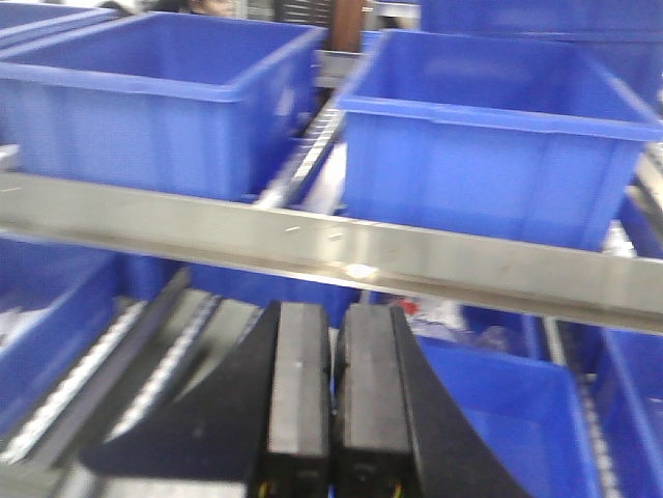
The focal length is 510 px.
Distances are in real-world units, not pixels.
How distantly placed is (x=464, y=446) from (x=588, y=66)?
2.831 ft

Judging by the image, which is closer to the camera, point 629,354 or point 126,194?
point 126,194

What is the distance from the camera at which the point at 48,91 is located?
626mm

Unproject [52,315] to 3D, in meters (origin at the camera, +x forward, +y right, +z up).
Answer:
(0.945, -0.490, -0.164)

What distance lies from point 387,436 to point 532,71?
1004mm

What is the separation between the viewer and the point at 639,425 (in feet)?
2.802

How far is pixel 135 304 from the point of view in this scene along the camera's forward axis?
1.150m

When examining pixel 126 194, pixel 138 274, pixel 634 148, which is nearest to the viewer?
pixel 634 148

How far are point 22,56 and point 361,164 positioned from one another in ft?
1.507

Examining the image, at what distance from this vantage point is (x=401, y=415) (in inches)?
3.29

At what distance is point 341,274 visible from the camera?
670mm

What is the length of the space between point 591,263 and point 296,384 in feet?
1.949

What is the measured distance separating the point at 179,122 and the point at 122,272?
0.592m

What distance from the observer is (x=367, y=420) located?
0.083 meters

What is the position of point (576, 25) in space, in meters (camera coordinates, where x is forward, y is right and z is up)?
(0.910, 0.453, 0.354)

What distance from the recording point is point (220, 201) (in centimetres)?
66.9

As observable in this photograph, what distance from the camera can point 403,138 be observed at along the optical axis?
597mm

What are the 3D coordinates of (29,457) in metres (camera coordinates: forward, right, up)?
(0.891, -0.502, -0.399)

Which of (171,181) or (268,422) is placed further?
(171,181)

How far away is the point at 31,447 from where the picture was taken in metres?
0.897

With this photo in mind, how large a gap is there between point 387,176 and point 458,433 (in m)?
0.561

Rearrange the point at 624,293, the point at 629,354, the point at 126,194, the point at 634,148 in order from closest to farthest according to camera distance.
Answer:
the point at 634,148, the point at 624,293, the point at 126,194, the point at 629,354

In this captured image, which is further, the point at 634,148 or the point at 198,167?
the point at 198,167
